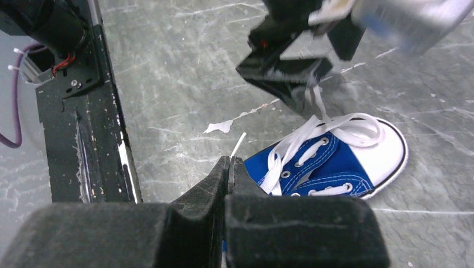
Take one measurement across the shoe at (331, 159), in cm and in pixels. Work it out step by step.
Real size: about 9.3 cm
Edges: (298, 128), (370, 196)
Apparent size = sqrt((370 - 298)^2 + (196 - 128)^2) = 99 px
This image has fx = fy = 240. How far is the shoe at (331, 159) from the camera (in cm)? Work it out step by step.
Distance from the camera = focal length * real size / apparent size = 240 * 9.3 / 99 = 22.5 cm
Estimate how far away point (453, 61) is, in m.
0.272
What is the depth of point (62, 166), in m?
0.332
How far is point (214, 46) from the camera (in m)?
0.342
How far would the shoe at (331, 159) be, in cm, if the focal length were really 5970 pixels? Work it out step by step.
Distance from the camera = focal length * real size / apparent size = 5970 * 9.3 / 99 = 560.8 cm
